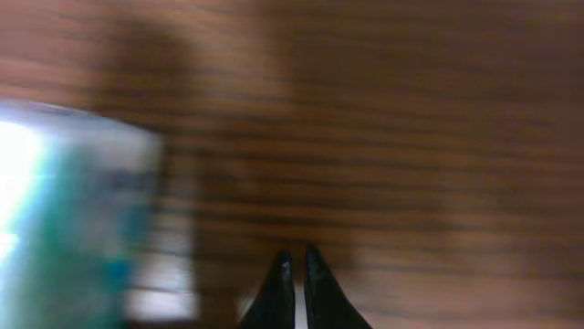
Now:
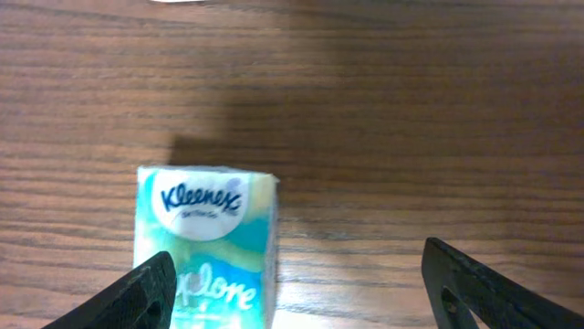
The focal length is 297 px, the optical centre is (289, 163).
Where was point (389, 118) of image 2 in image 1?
[438, 46]
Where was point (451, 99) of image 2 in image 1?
[521, 25]
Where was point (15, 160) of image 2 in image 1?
out of view
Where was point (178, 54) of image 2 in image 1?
out of view
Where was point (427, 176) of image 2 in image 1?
[482, 129]
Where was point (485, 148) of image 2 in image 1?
[558, 95]
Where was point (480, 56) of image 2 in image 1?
out of view
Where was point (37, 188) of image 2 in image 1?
out of view
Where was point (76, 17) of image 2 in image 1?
out of view
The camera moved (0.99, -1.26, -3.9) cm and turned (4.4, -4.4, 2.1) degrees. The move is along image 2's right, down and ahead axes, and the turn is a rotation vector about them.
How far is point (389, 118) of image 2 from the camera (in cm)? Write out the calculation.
Same point in image 1: (438, 46)
Lens distortion: small
Without the rotation = (438, 46) rotated by (-4.4, 4.4, -2.1) degrees = (459, 62)
Disparity in x = 459 − 389 = 70 px
Pixels from centre = 459 − 289 = 170 px
Depth = (focal length × move right − pixels from centre × move ahead) / disparity = (297 × 0.99 − 170 × (-3.9)) / 70 = (294.03 − (-663)) / 70 = 957.03 / 70 = 13.7 cm
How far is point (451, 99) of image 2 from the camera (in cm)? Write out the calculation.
Same point in image 1: (521, 25)
Lens distortion: small
Without the rotation = (521, 25) rotated by (-4.4, 4.4, -2.1) degrees = (546, 35)
Disparity in x = 546 − 451 = 95 px
Pixels from centre = 546 − 289 = 257 px
Depth = (focal length × move right − pixels from centre × move ahead) / disparity = (297 × 0.99 − 257 × (-3.9)) / 95 = (294.03 − (-1002.3)) / 95 = 1296.33 / 95 = 13.6 cm
